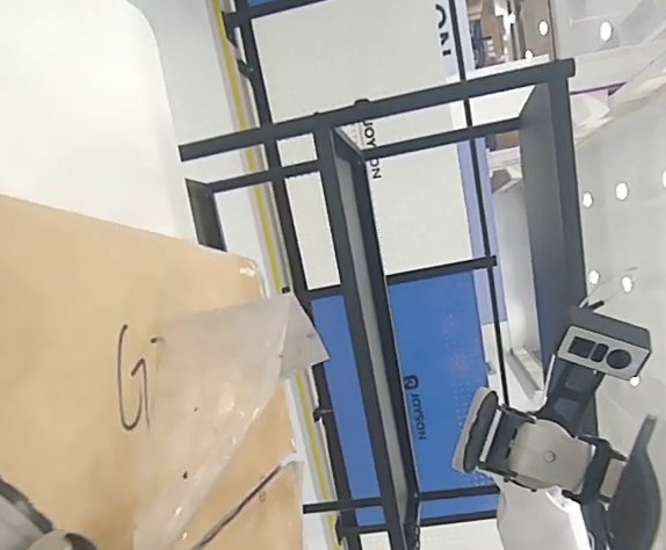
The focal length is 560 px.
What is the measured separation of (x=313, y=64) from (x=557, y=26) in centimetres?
317.0

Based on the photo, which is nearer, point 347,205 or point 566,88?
point 566,88

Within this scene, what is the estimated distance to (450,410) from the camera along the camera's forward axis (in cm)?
303.6

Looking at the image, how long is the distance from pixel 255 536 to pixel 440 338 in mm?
2837

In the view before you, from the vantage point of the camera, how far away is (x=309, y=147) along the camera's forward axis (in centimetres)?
308.0

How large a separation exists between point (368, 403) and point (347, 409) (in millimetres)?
2353

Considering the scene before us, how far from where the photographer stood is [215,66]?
2.864m

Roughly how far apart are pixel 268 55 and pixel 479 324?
1.742 metres

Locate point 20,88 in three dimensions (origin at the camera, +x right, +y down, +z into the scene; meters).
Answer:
(-0.215, -0.126, 0.425)

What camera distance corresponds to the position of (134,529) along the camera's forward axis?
0.164 m

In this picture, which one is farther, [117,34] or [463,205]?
[463,205]

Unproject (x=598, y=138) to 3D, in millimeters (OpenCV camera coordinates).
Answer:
(2763, -1424, 5978)

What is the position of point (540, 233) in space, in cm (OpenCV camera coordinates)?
(35.6, -7.2, 96.7)

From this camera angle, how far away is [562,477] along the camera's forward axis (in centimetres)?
36.6

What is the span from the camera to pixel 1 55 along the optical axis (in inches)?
16.31

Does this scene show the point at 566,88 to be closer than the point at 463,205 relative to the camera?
Yes

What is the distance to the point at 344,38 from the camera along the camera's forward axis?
2986mm

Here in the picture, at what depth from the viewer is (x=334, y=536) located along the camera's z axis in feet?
10.780

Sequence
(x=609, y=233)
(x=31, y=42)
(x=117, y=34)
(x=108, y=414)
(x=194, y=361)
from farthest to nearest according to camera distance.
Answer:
(x=609, y=233)
(x=117, y=34)
(x=31, y=42)
(x=194, y=361)
(x=108, y=414)

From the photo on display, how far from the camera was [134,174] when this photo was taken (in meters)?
0.565

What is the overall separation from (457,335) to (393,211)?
29.07 inches

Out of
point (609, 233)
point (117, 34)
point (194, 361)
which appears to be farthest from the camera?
point (609, 233)

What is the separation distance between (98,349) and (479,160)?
117.80 inches
